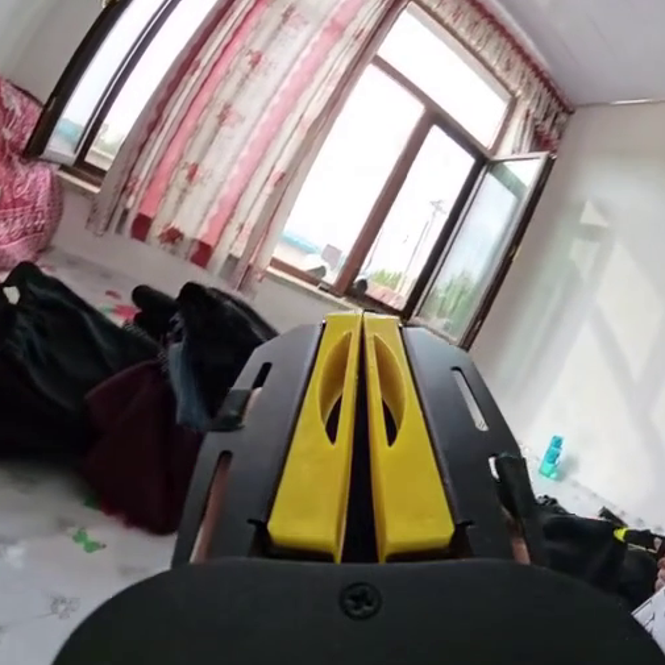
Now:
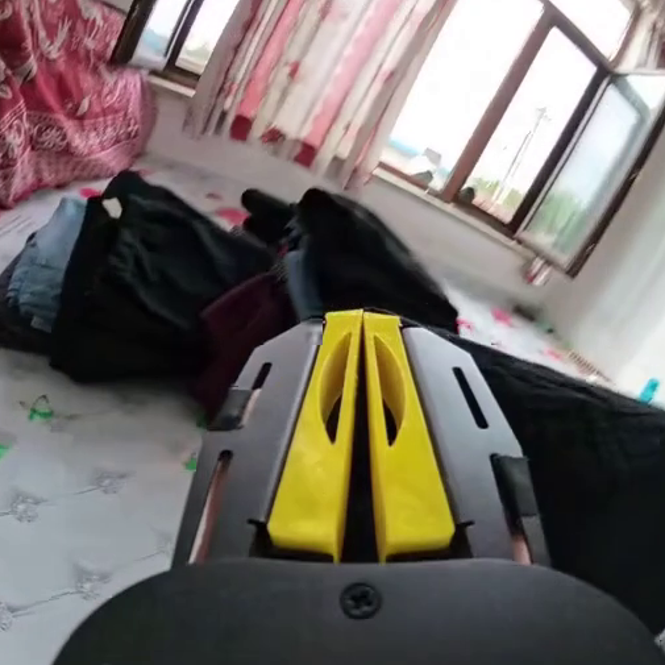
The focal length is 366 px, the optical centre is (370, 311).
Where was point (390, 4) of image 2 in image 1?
[282, 110]
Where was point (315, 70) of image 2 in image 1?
[212, 172]
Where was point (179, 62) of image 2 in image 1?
[88, 158]
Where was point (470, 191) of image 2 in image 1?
[363, 283]
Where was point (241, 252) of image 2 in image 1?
[124, 342]
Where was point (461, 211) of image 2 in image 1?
[354, 303]
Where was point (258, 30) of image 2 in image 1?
[162, 132]
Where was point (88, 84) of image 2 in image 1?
[1, 175]
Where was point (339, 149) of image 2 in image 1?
[233, 248]
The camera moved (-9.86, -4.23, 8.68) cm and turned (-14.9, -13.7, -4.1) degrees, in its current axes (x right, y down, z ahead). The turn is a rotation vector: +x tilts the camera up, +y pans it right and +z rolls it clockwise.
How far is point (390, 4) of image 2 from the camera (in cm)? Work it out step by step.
In image 1: (282, 110)
Lens distortion: too large to triangulate
Depth: about 171.9 cm
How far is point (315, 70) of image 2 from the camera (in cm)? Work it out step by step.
In image 1: (212, 172)
Lens distortion: too large to triangulate
Depth: about 182.7 cm
